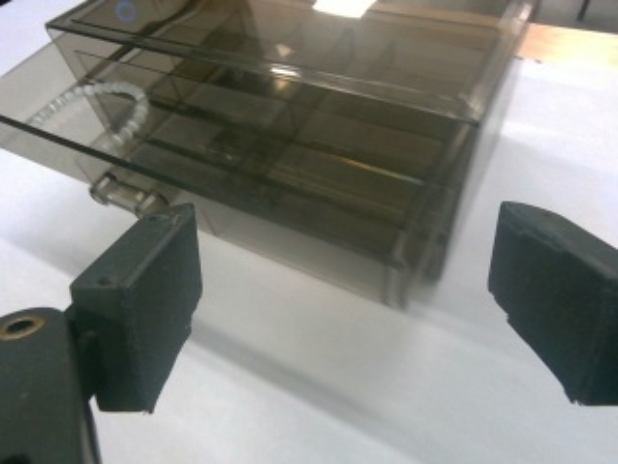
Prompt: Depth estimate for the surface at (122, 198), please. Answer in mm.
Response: 170

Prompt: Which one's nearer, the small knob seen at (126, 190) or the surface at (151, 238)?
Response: surface at (151, 238)

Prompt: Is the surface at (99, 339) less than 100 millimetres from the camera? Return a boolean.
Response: true

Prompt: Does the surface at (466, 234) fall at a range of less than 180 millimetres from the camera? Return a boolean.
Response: false

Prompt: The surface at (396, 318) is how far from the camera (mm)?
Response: 215

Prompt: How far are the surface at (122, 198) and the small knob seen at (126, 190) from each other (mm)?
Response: 3

